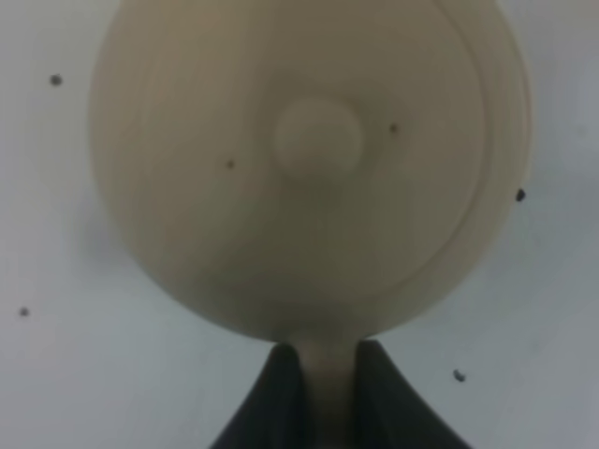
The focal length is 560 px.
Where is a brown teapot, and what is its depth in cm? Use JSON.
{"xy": [318, 169], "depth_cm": 14.8}
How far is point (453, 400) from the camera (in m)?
0.183
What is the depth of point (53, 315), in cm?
16.7
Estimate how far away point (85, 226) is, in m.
0.164
